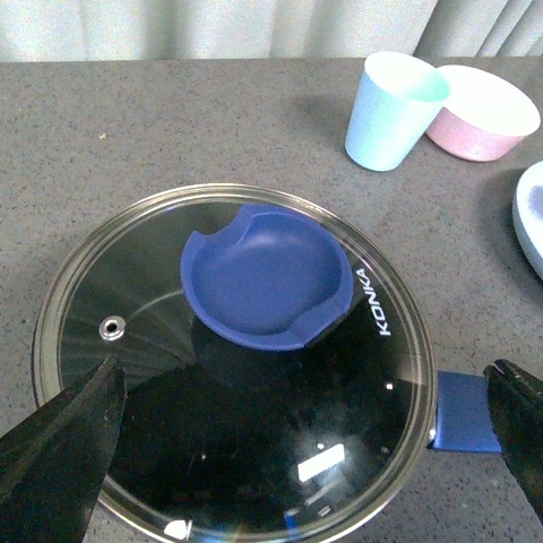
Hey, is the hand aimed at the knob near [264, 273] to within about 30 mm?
yes
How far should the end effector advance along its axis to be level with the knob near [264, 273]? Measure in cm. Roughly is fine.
about 7 cm
